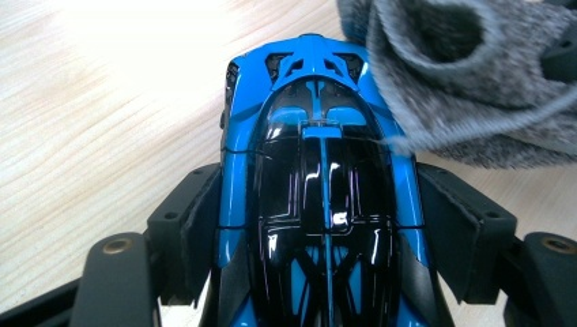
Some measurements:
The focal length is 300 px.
Q1. For this image, determine the depth of the spot at pixel [448, 247].
A1. 74 millimetres

Q2. For the spot at pixel [162, 64] and the spot at pixel [557, 185], whose distance to the camera is larger?
A2. the spot at pixel [162, 64]

Q3. Does the spot at pixel [543, 183] lie beyond 400 millimetres of the camera?
A3. no

